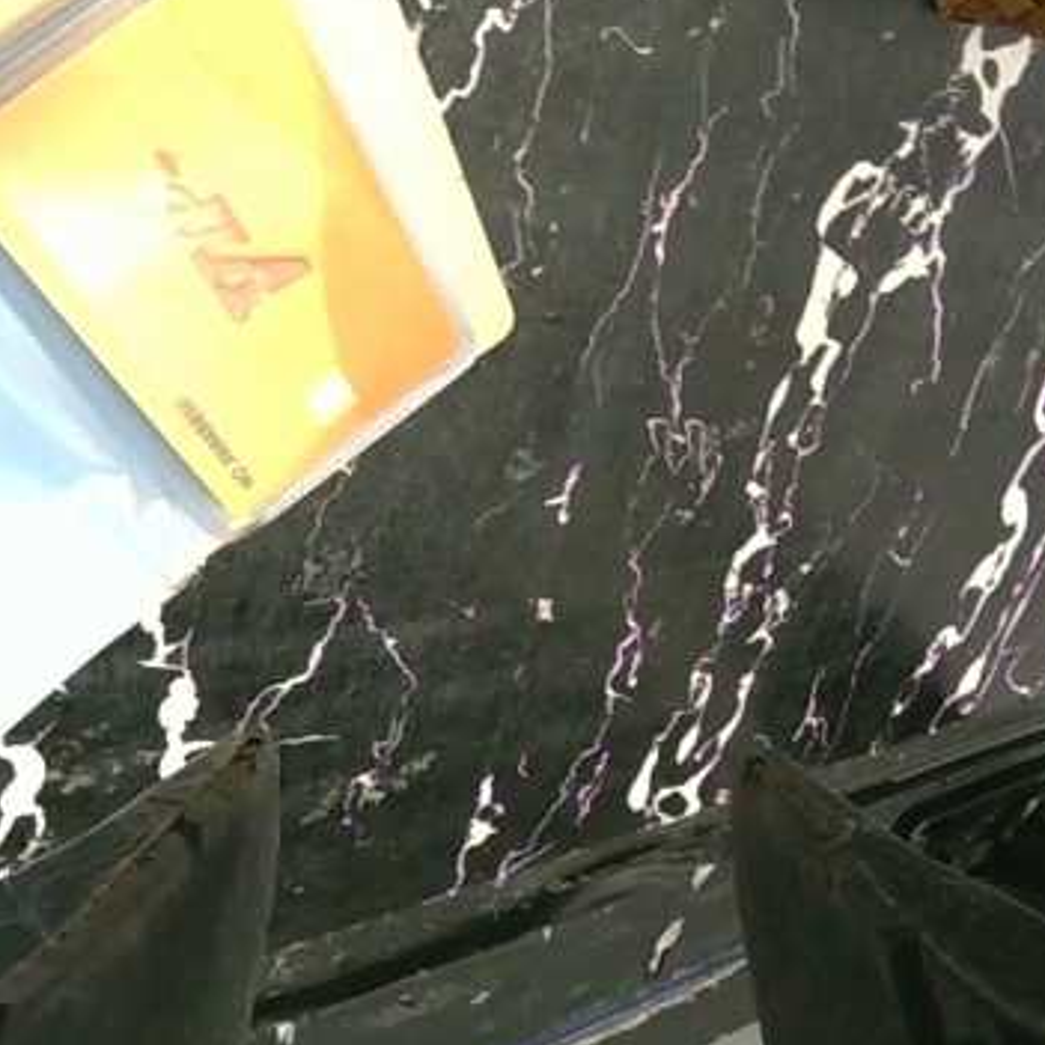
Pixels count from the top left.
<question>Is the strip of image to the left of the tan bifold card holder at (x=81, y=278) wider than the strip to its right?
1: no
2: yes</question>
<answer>1</answer>
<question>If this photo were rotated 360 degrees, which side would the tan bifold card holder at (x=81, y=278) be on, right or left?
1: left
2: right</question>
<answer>1</answer>
